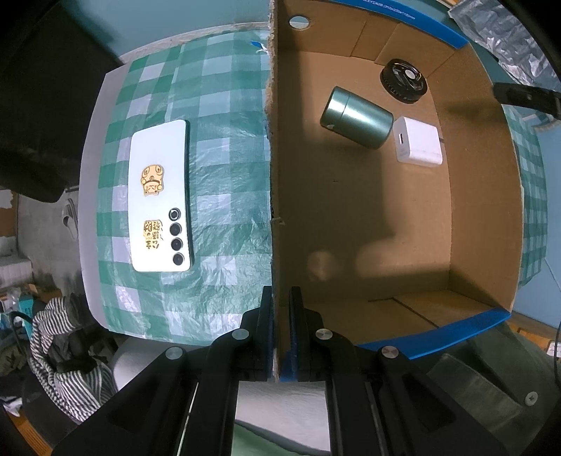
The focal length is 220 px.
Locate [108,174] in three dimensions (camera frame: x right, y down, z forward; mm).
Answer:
(-211, -76, 196)

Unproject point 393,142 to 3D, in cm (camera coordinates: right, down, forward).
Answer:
(12.9, -10.5, 20.0)

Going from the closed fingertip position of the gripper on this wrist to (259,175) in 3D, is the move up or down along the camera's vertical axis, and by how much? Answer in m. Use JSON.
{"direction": "up", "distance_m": 0.092}

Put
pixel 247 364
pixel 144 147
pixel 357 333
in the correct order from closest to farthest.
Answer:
pixel 247 364, pixel 357 333, pixel 144 147

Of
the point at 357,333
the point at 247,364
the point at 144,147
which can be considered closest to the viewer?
the point at 247,364

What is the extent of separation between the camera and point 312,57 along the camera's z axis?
0.632ft

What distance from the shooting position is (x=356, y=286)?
20.7cm

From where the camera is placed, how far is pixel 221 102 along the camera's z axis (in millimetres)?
196

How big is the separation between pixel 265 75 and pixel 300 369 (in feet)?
0.868

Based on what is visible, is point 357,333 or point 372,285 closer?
point 357,333

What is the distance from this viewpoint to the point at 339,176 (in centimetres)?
20.1

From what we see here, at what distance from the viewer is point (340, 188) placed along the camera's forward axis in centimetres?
20.2

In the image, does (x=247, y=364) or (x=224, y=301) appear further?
(x=224, y=301)

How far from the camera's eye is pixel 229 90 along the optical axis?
0.195 meters

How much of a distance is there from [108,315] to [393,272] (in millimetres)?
356

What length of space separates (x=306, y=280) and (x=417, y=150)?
0.177m

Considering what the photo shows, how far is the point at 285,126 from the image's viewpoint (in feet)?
0.647

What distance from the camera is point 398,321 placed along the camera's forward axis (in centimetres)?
15.0

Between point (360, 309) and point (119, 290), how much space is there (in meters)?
0.271

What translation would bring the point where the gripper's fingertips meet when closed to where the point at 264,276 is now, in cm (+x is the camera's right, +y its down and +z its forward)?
(-1.4, 0.5, 7.6)

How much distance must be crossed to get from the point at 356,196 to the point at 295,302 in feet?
0.459

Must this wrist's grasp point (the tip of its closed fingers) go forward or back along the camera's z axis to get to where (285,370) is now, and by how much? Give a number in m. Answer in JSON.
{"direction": "back", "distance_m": 0.031}

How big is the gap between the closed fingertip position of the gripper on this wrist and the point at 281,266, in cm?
7.3

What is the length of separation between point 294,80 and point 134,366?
3.086ft

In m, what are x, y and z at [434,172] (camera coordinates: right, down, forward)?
(0.190, -0.077, 0.203)

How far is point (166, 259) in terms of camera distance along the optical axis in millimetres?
198
